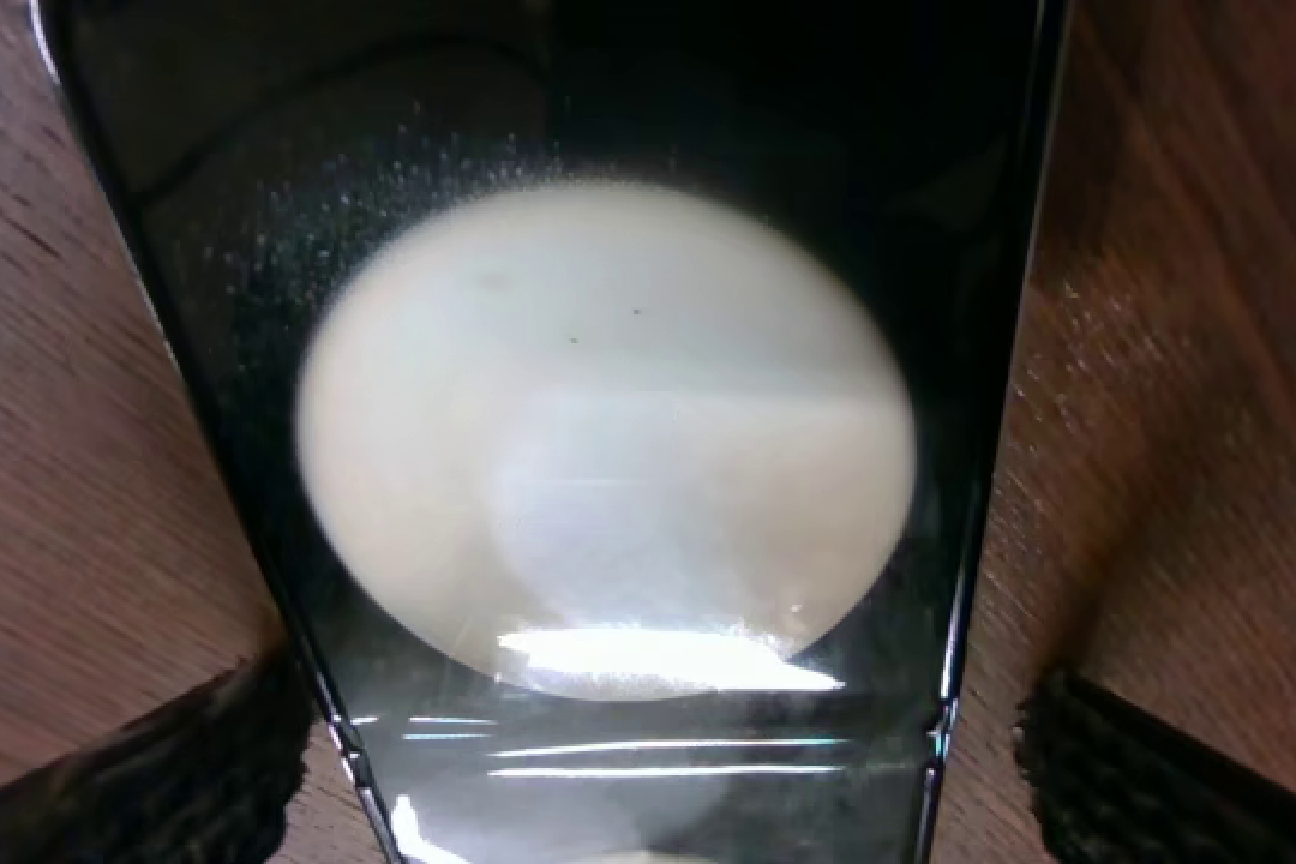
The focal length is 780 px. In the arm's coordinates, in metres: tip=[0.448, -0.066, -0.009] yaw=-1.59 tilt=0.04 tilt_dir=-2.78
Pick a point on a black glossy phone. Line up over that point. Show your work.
Black glossy phone: pixel (291, 123)
Spot straight below the gripper: (672, 709)
Gap right in the picture ≈ -0.031 m
Gap up in the picture ≈ 0.066 m
Picture right, in the arm's axes = (cos(yaw), sin(yaw)) = (cos(-1.59), sin(-1.59)) = (-0.019, -1.000)
Picture up, in the arm's axes = (-sin(yaw), cos(yaw)) = (1.000, -0.019)
Move = gap right · picture right + gap up · picture up = -0.031 · (-0.019, -1.000) + 0.066 · (1.000, -0.019) = (0.067, 0.030) m
New position = tip + move = (0.448, -0.066) + (0.067, 0.030) = (0.515, -0.036) m
Distance to move = √(0.067² + 0.030²) = 0.073 m
Lined up before moving (within 0.02 m)? 0.073 ≥ 0.02, so no
